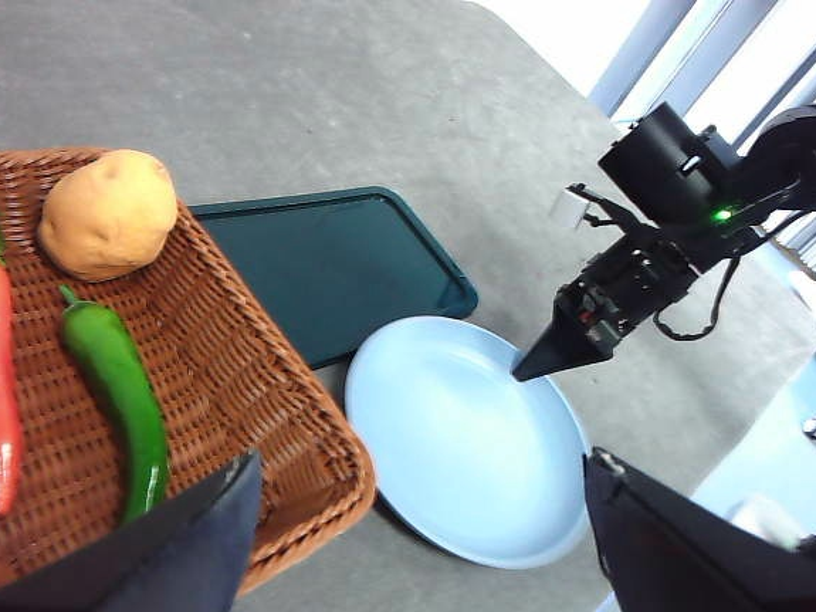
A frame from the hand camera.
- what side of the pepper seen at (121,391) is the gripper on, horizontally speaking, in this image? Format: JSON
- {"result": "right"}
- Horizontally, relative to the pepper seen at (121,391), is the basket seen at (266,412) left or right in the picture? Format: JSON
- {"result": "right"}
